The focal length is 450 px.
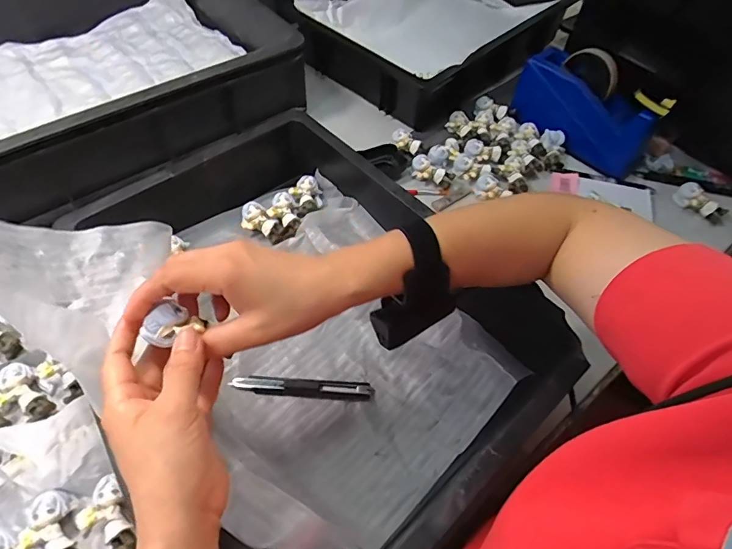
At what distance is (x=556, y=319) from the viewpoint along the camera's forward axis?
0.416 metres

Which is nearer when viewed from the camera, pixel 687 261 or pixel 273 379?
pixel 687 261

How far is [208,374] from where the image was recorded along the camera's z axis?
0.325m

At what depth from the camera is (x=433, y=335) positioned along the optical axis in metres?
0.454

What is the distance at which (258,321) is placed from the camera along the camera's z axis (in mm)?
288

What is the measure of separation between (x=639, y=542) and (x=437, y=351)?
0.821 ft

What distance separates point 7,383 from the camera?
16.19 inches

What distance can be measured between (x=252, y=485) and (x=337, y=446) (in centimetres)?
12.5

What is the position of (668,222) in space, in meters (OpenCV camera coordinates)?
(0.399, -0.068, 0.592)

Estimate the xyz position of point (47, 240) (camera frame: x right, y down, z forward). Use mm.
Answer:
(-271, -29, 381)

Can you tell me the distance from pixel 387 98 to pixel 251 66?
0.689 ft

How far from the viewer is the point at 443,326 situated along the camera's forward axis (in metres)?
0.458

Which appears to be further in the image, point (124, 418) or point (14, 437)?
point (14, 437)

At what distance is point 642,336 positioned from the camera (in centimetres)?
27.5

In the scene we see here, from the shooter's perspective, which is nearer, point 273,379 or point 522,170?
point 273,379

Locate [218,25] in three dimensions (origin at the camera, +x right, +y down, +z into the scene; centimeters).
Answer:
(-25.3, -42.7, 77.0)

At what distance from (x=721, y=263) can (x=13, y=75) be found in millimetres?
861

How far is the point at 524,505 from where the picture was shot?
266mm

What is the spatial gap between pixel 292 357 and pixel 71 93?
517 millimetres

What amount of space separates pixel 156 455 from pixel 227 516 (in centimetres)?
9.6

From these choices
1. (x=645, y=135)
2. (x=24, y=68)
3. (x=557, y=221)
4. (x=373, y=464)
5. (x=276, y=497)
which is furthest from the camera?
(x=24, y=68)

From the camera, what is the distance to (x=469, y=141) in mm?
633

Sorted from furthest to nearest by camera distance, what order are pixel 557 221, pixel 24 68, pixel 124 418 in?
pixel 24 68 > pixel 557 221 > pixel 124 418
